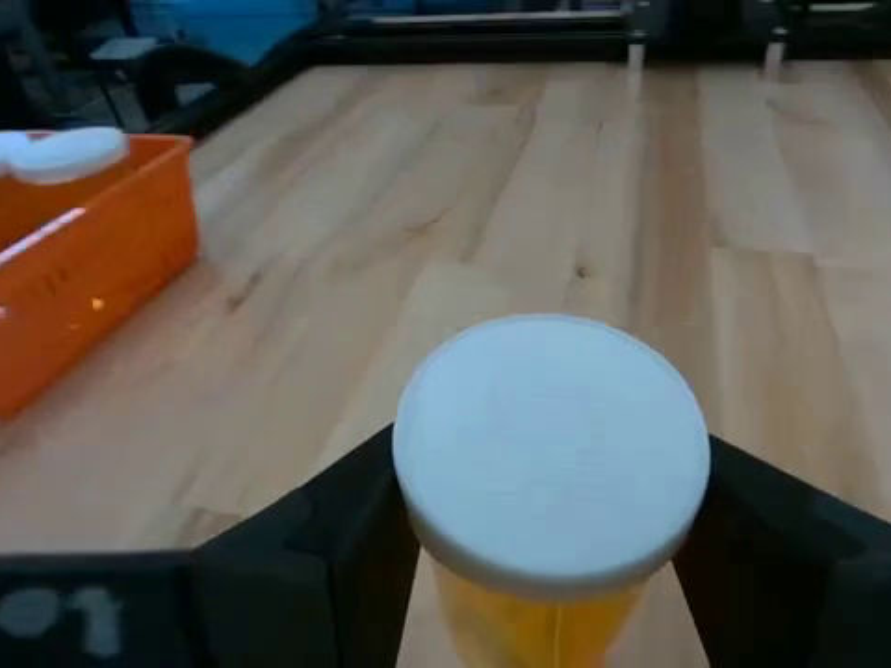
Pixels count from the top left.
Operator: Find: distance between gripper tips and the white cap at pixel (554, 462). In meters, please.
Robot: 0.033 m
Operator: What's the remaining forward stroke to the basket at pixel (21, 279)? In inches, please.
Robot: 4.5 in
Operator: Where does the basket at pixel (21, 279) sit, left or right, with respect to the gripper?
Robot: Left
